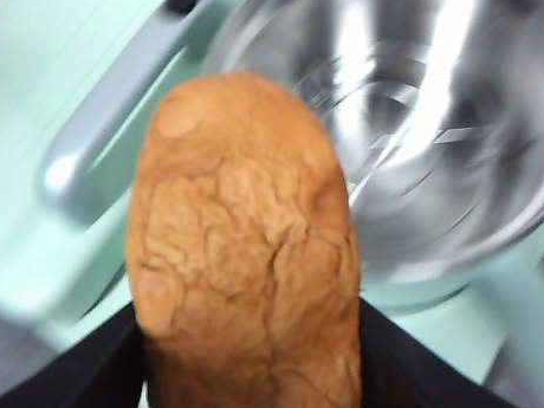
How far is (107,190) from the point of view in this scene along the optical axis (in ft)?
0.90

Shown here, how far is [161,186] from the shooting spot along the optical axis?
0.367ft

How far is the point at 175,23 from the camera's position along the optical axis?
0.850ft

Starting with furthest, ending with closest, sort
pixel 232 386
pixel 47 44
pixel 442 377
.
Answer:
pixel 47 44 > pixel 232 386 > pixel 442 377

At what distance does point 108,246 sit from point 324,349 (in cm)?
19.5

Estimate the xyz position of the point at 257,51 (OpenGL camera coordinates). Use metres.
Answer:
(-0.007, 0.069, -0.237)

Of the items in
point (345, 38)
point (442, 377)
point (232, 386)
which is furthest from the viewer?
point (345, 38)

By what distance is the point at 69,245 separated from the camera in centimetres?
27.0

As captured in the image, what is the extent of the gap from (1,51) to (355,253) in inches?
11.70

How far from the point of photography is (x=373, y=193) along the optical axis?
0.824 ft

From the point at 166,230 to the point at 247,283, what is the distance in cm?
2.0

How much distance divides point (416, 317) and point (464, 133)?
3.64 inches

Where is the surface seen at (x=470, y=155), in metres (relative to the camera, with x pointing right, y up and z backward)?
(0.088, 0.022, -0.242)

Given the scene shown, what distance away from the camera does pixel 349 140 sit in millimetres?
265

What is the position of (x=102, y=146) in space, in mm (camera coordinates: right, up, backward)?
(-81, 28, -251)

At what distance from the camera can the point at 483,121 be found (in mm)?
244

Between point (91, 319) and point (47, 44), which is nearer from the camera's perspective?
point (91, 319)

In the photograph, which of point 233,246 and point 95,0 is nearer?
point 233,246

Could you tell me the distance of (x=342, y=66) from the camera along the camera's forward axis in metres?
0.27

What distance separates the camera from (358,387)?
4.10 inches

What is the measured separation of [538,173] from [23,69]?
0.28 metres

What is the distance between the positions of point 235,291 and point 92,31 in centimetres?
26.5

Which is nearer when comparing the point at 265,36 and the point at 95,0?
the point at 265,36
